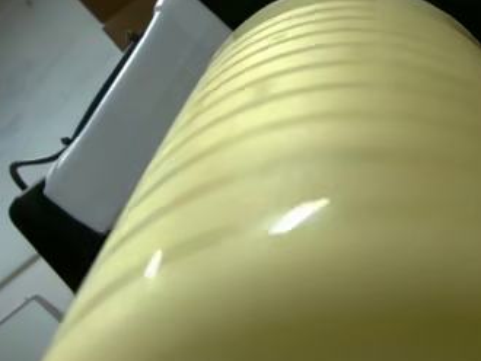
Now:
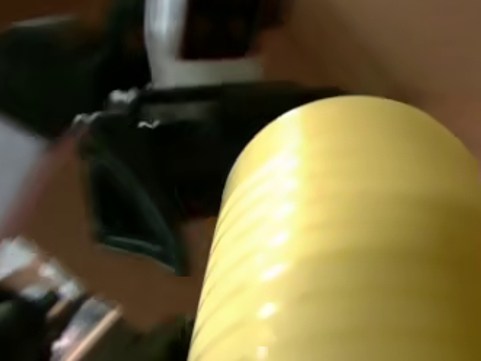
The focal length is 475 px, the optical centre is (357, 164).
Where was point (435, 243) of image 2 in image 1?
moved
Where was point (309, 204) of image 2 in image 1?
moved
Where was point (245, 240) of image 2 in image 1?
moved
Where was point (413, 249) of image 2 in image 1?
moved
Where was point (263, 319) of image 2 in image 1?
moved
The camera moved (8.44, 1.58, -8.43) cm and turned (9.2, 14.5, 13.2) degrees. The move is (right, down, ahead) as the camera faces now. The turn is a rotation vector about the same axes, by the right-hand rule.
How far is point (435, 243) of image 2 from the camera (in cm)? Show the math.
Match in image 1: it moved, so can't triangulate
Estimated depth ~ 8.3 cm
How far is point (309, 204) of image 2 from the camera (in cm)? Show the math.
Match in image 1: it moved, so can't triangulate
Estimated depth ~ 8.6 cm
